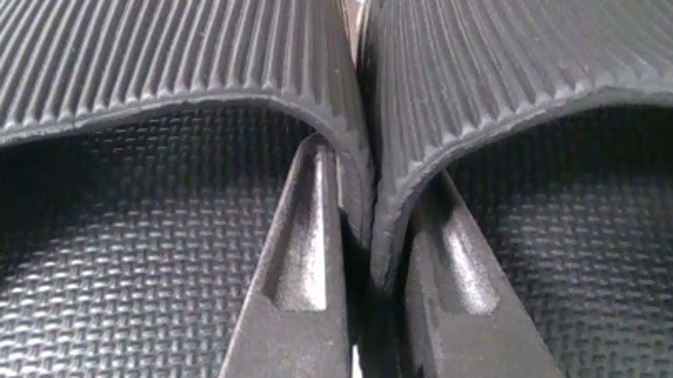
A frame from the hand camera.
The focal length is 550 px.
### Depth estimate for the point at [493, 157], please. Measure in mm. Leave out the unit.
119

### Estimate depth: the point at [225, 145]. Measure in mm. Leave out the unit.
120

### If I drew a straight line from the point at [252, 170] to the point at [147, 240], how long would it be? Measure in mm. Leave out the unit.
26

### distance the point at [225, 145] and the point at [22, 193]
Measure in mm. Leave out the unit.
43

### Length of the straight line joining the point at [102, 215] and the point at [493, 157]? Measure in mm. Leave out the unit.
83

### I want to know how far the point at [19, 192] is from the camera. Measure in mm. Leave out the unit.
112

